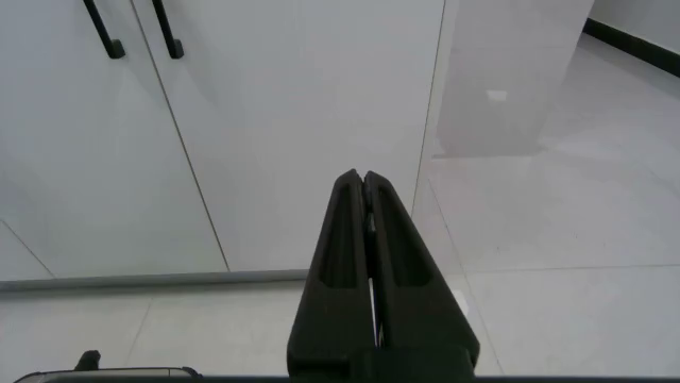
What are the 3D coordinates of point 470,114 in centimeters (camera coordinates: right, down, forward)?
(44.0, -26.4, 115.1)

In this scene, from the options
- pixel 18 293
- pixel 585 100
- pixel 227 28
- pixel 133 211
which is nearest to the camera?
pixel 227 28

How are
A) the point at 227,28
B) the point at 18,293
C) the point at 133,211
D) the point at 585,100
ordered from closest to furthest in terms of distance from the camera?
1. the point at 227,28
2. the point at 133,211
3. the point at 18,293
4. the point at 585,100

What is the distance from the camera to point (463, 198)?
1026mm

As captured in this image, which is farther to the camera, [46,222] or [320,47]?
[46,222]

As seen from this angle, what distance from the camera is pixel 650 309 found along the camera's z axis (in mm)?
778

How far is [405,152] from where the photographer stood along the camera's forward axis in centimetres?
56.9

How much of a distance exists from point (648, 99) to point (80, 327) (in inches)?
80.14

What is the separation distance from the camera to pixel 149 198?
62.5cm

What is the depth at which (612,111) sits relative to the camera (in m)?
1.329

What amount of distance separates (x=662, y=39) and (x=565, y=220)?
4.260 feet

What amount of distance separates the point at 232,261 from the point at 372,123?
43.6 cm

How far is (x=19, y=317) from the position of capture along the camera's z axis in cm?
80.1

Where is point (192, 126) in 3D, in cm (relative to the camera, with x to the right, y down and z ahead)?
(-22.0, -10.4, 53.0)

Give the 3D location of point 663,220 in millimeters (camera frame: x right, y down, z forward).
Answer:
(902, 72, 956)

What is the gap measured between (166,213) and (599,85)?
1722mm

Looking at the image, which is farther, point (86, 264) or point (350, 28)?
point (86, 264)

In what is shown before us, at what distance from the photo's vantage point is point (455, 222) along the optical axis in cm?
96.4

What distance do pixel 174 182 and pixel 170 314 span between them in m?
0.369

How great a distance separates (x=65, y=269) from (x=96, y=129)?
413 mm

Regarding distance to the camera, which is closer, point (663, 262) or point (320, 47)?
point (320, 47)

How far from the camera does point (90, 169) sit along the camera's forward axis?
58.0 cm

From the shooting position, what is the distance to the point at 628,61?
5.258 feet
